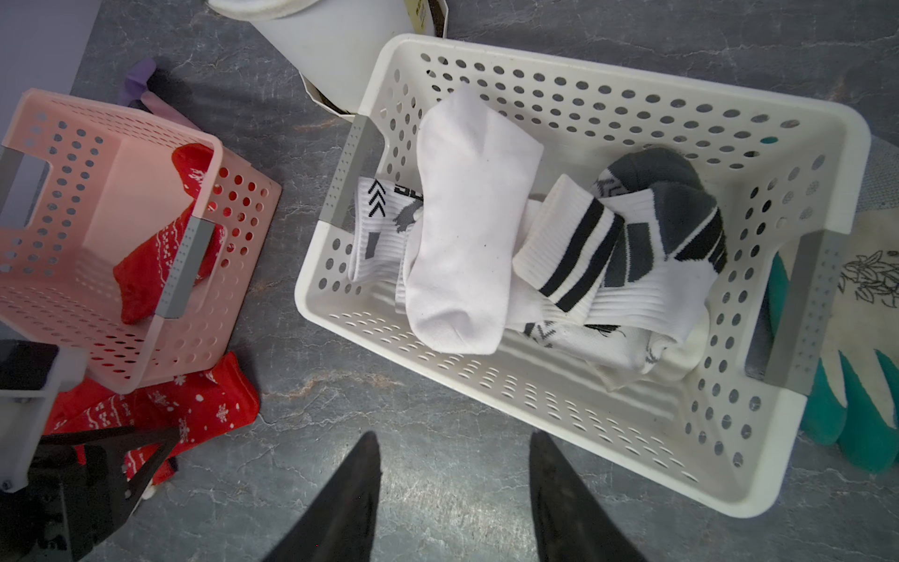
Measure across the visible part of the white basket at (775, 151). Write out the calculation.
Physical size ≈ 20.6 cm
Opposite edges: (527, 422), (634, 70)
Apparent size = sqrt((634 - 527)^2 + (422 - 70)^2) = 368 px
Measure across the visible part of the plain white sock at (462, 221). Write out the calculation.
Physical size ≈ 16.2 cm
Opposite edges: (435, 349), (488, 107)
Apparent size = sqrt((488 - 435)^2 + (349 - 107)^2) = 248 px
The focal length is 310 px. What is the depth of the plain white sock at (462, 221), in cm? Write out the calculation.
Distance = focal length * physical size / apparent size = 310 * 16.2 / 248 = 20.2 cm
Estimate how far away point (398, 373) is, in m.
0.284
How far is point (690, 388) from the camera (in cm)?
22.2
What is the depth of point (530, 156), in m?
0.223
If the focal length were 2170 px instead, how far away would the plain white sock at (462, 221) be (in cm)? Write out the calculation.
Distance = focal length * physical size / apparent size = 2170 * 16.2 / 248 = 141.8 cm
